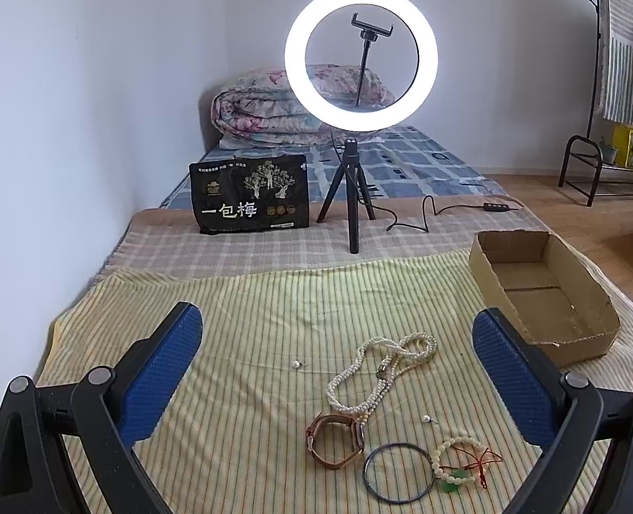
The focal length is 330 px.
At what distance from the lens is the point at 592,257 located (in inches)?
40.76

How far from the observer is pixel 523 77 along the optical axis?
4.923 feet

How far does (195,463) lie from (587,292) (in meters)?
0.559

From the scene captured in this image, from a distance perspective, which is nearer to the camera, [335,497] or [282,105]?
[335,497]

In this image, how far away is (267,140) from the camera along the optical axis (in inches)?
48.44

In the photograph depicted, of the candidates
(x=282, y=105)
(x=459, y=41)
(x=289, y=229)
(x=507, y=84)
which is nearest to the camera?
(x=289, y=229)

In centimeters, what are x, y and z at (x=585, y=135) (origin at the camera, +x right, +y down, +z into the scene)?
(196.8, -81.4, 168.3)

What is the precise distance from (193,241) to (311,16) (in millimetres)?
461

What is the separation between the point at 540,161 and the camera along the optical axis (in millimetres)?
1816

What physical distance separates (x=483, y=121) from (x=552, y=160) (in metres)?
0.682

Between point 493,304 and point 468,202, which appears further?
point 468,202

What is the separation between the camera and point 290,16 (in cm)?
133.7

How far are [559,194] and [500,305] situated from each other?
1764mm

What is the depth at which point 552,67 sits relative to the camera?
1.442 m

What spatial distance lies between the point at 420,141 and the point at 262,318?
1225 millimetres

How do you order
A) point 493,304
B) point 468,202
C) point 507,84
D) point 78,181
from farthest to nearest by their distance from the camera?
point 507,84, point 468,202, point 78,181, point 493,304

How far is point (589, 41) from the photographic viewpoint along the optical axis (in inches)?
50.66

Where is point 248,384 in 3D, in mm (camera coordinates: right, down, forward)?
(-78, 146, 352)

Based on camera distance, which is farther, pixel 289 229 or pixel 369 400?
pixel 289 229

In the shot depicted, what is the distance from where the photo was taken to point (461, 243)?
0.593m

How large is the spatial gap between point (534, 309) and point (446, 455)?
0.271m

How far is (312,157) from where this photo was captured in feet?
3.658

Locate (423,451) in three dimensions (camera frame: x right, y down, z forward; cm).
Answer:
(10.1, 19.8, 27.5)
